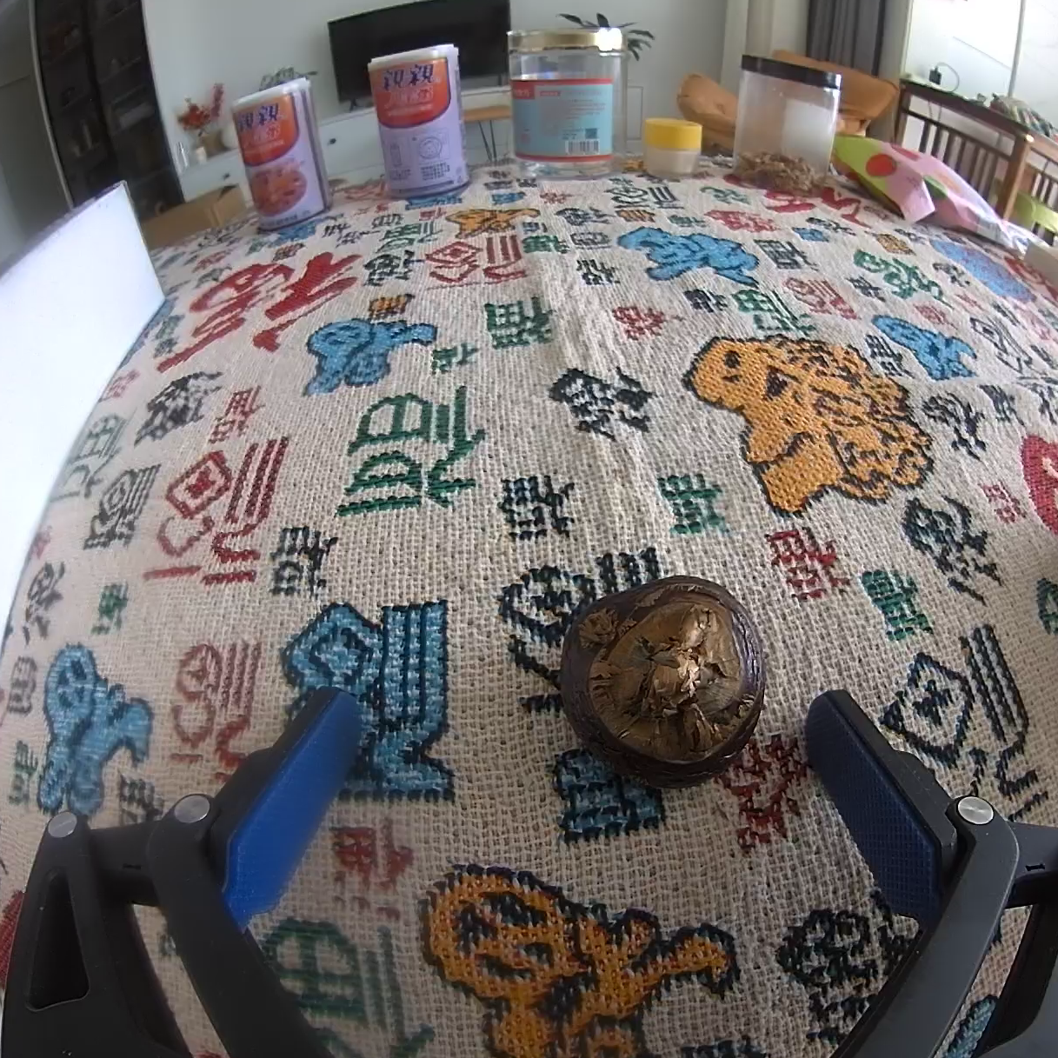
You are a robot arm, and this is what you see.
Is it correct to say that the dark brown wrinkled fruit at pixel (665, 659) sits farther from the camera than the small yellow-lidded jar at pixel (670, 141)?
No.
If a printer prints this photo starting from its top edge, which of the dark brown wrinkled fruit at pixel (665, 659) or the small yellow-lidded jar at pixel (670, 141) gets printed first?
The small yellow-lidded jar.
